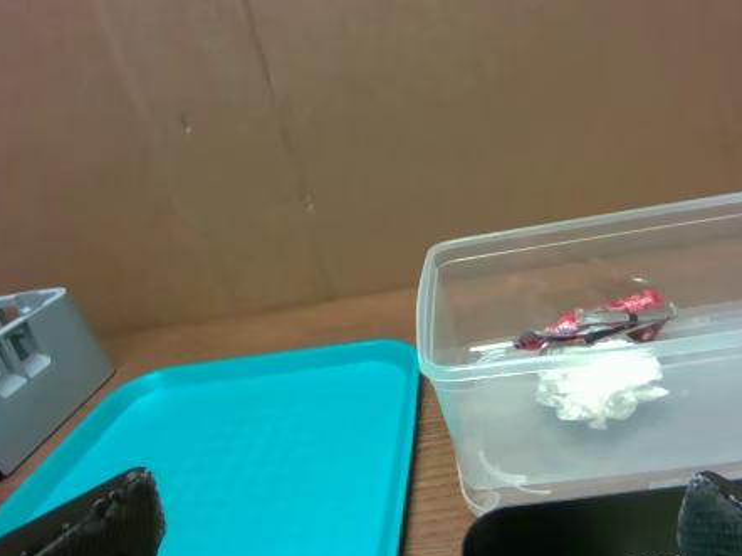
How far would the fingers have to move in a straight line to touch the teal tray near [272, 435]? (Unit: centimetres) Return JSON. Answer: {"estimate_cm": 36.4}
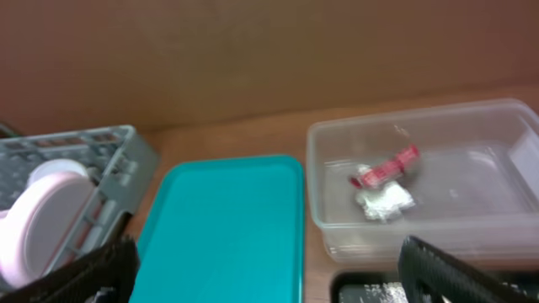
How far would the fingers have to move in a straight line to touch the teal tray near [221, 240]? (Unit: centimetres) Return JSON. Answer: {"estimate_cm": 41.2}
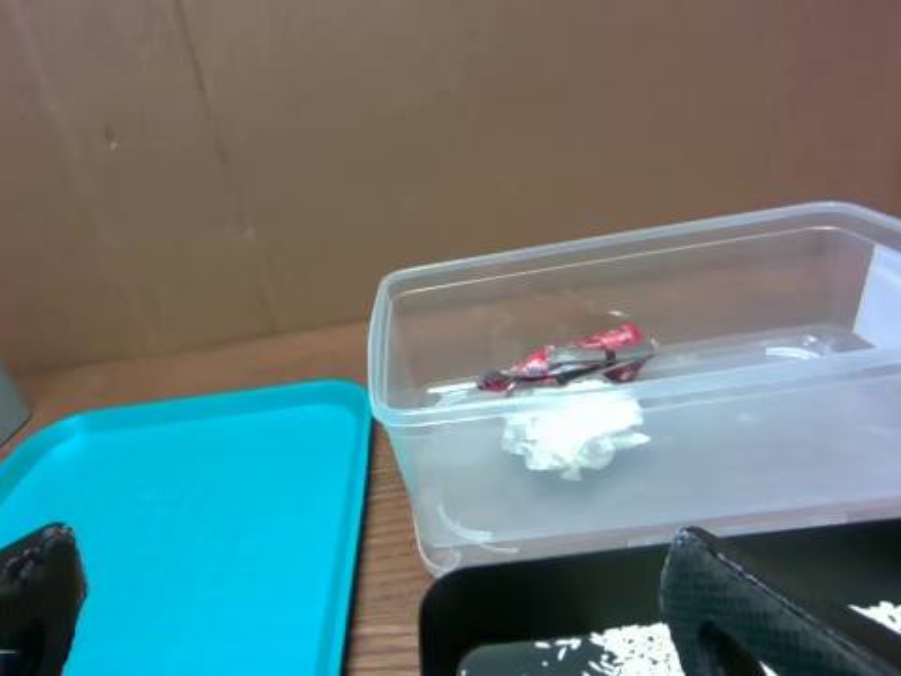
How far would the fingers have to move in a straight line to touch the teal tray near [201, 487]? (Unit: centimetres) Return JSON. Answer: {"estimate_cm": 36.7}
